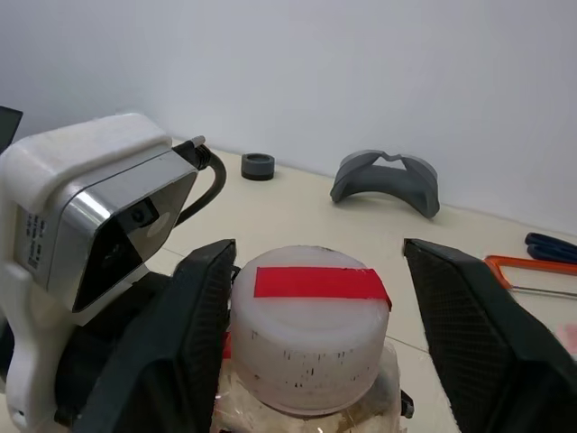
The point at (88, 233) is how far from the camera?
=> Depth: 0.083m.
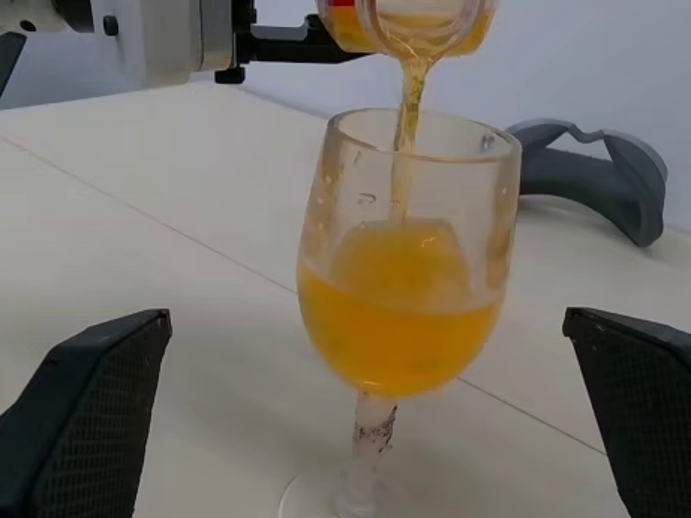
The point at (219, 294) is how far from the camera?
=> Depth: 0.391m.
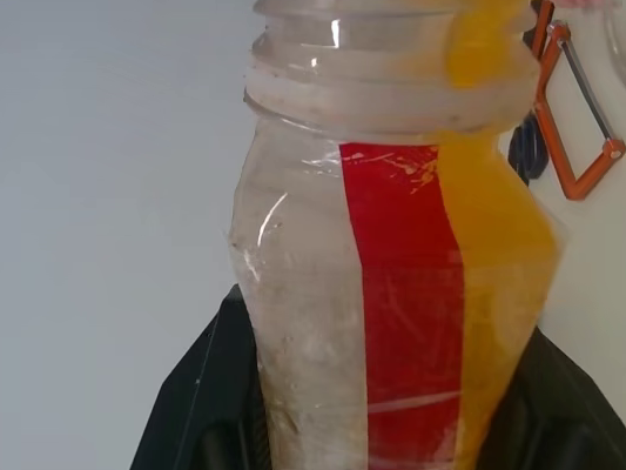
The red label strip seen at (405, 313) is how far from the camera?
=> Depth: 0.057m.
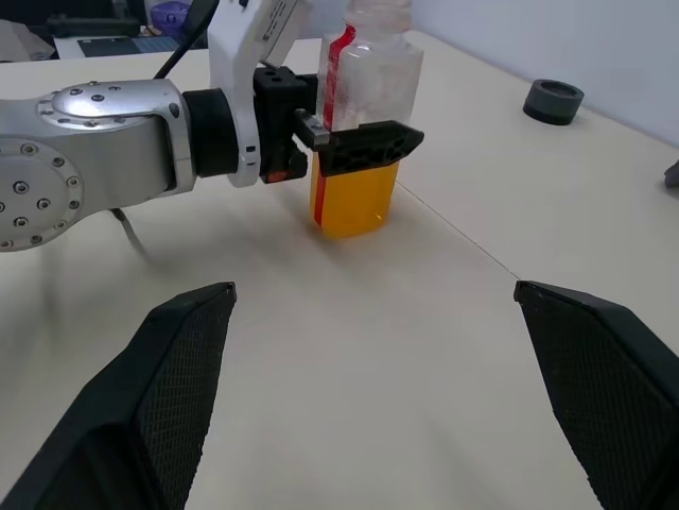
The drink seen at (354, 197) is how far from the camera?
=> Depth: 0.284m.
